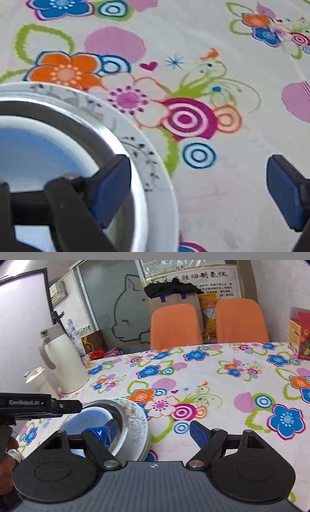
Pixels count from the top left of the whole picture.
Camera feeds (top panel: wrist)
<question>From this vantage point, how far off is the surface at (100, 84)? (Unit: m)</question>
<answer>About 0.315 m.</answer>
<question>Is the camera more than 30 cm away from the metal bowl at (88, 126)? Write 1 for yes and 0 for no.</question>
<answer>0</answer>
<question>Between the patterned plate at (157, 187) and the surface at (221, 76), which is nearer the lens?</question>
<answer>The patterned plate at (157, 187), by the look of it.</answer>
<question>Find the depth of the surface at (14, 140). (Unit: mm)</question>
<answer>About 188 mm.</answer>
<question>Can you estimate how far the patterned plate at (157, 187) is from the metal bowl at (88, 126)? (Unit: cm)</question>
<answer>approx 5.5 cm</answer>
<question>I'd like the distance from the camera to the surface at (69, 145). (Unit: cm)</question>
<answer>It's 18.7 cm away.</answer>
